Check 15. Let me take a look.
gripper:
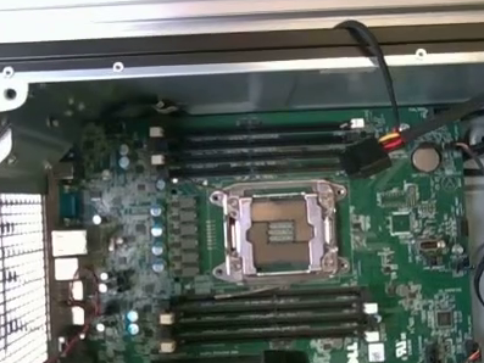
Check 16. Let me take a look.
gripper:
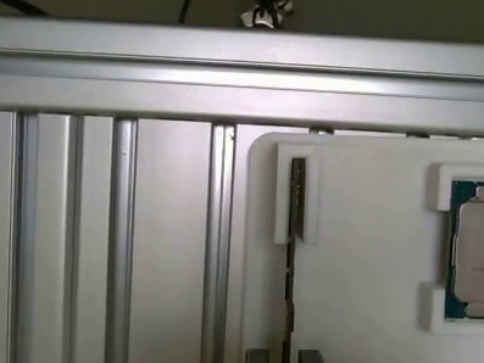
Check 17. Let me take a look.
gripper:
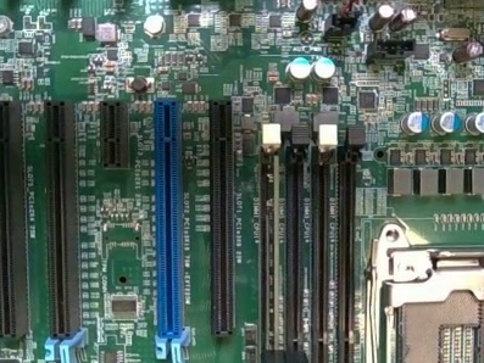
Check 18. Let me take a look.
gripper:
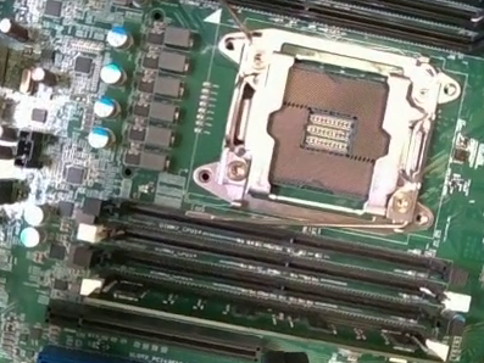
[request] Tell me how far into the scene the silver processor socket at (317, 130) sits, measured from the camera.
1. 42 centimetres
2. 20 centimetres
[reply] 2. 20 centimetres
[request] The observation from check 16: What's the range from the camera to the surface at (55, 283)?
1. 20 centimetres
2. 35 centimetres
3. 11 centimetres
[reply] 1. 20 centimetres
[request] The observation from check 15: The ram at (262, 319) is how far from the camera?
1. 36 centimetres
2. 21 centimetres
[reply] 1. 36 centimetres
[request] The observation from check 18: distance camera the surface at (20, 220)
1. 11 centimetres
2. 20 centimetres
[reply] 2. 20 centimetres
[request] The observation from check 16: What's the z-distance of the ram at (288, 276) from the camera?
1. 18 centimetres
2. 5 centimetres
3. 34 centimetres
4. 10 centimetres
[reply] 1. 18 centimetres
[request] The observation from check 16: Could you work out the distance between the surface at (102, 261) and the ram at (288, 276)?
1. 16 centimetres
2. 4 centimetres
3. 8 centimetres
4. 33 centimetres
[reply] 3. 8 centimetres
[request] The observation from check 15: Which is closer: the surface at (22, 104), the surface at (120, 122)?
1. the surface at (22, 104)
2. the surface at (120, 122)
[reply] 1. the surface at (22, 104)
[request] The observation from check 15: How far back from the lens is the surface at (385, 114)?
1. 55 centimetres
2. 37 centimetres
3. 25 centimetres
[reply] 2. 37 centimetres
